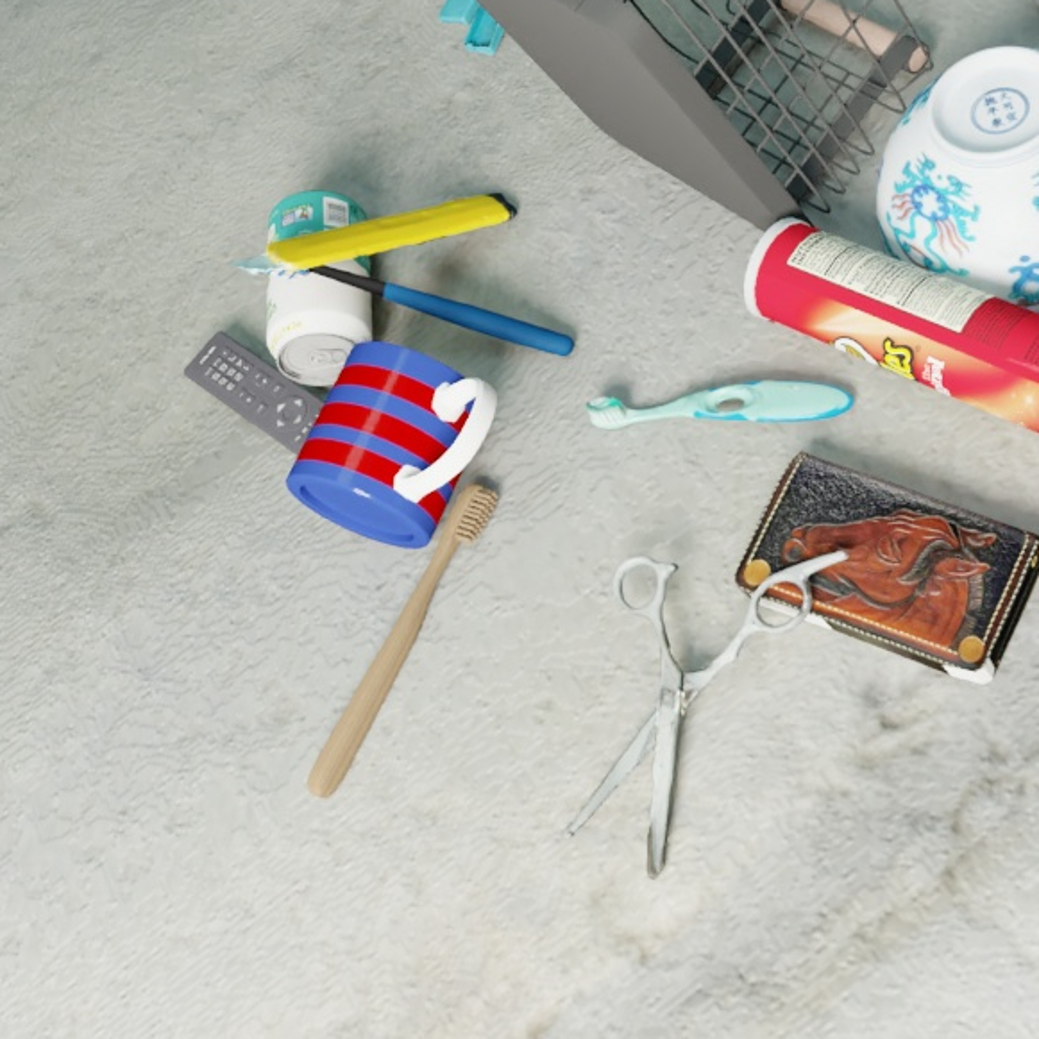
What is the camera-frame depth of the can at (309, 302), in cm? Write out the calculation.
Edge pixels: (319, 190), (319, 389)
Actual size across the view: about 10.8 cm
Size in the image = 389 - 190 = 199 px
Focal length: about 1640 px
Distance from the camera = focal length * actual size / size in the image = 1640 * 10.8 / 199 = 89.0 cm
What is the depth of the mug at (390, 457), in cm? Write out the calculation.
Edge pixels: (435, 359), (349, 530)
Actual size across the view: about 9.3 cm
Size in the image = sqrt((435 - 349)^2 + (530 - 359)^2) = 191 px
Distance from the camera = focal length * actual size / size in the image = 1640 * 9.3 / 191 = 79.9 cm
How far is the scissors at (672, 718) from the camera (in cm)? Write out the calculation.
Edge pixels: (842, 550), (649, 875)
Actual size across the view: about 16.3 cm
Size in the image = sqrt((842 - 649)^2 + (875 - 550)^2) = 378 px
Distance from the camera = focal length * actual size / size in the image = 1640 * 16.3 / 378 = 70.7 cm
